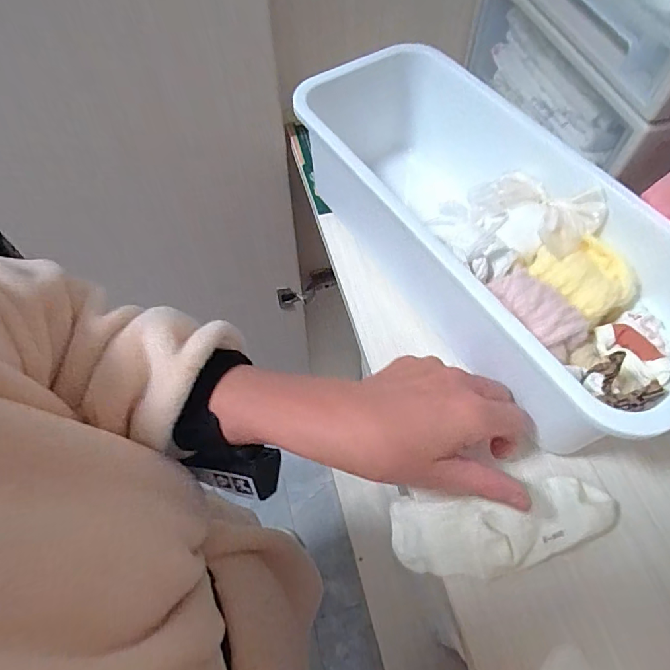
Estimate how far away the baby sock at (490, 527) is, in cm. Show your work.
Endpoints: (396, 557), (611, 495)
Real size ≈ 15.1 cm
Size in pixels = √((611 − 396)² + (557 − 495)²) = 224 px
Focal length ≈ 470 px
Depth = focal length × real size / size in pixels = 470 × 15.1 / 224 = 31.7 cm
